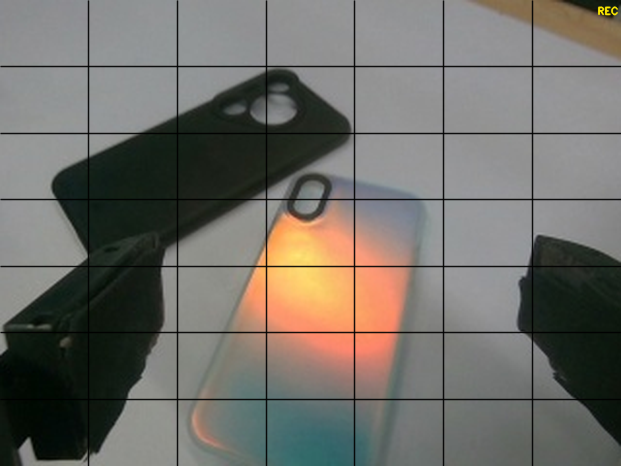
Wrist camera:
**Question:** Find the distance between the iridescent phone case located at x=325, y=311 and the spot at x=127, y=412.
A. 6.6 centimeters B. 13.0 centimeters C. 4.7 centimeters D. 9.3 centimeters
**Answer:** D.

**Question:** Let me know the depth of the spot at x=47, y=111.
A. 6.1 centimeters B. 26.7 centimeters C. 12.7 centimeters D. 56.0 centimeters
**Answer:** B.

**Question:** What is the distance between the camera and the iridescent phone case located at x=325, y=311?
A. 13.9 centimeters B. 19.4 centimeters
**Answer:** B.

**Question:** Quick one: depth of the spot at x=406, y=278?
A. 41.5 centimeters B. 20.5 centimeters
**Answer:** B.

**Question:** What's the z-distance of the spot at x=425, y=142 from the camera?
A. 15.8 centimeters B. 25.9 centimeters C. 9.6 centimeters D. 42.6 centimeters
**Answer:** B.

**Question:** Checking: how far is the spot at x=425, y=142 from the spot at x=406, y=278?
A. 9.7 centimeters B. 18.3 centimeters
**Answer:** A.

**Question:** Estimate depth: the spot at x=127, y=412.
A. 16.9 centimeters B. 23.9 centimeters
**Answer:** A.

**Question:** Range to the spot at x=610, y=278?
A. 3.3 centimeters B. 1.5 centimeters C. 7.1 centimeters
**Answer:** C.

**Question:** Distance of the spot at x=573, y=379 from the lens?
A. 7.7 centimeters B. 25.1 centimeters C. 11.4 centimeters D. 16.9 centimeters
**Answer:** A.

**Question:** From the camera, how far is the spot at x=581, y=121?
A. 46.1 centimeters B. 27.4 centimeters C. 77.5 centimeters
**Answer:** B.

